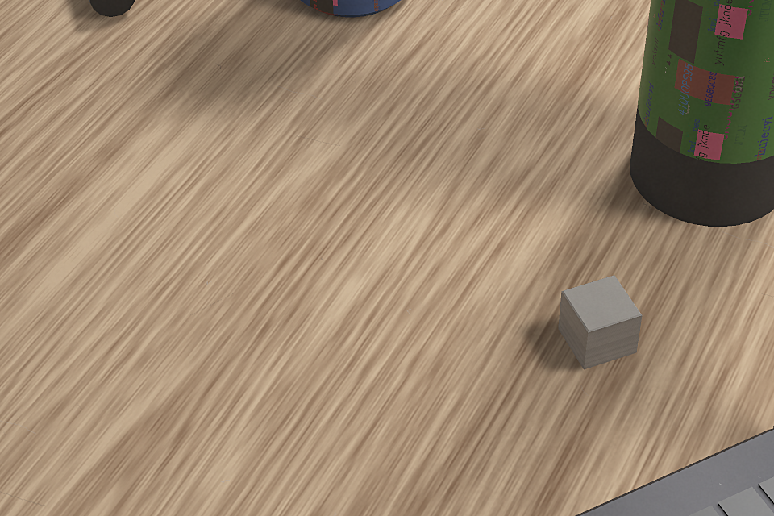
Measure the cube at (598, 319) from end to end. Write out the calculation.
Physical size ≈ 3.4 cm
Opposite edges: (587, 283), (612, 359)
Size in pixels = sqrt((612 - 587)^2 + (359 - 283)^2) = 80 px
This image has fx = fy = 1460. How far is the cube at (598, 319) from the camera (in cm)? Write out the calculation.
Distance from the camera = focal length * physical size / size in pixels = 1460 * 3.4 / 80 = 62.0 cm
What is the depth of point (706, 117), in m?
0.638
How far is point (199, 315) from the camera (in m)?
0.651
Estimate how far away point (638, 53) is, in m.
0.774
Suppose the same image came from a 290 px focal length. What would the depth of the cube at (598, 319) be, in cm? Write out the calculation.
Distance from the camera = focal length * physical size / size in pixels = 290 * 3.4 / 80 = 12.3 cm
